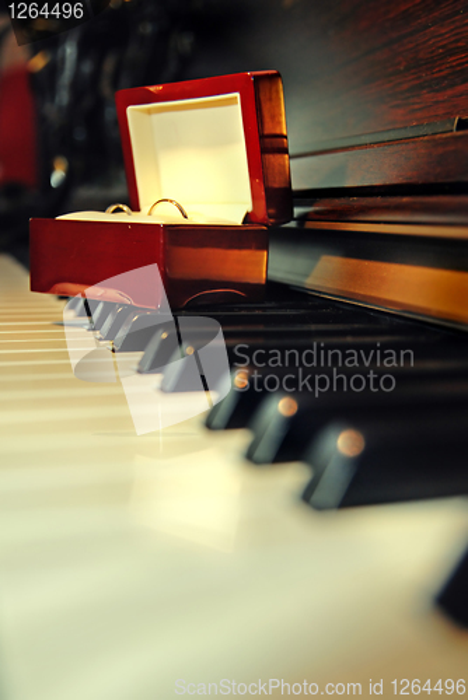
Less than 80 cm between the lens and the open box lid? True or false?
true

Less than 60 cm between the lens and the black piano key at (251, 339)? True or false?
true

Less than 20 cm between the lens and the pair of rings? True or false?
false

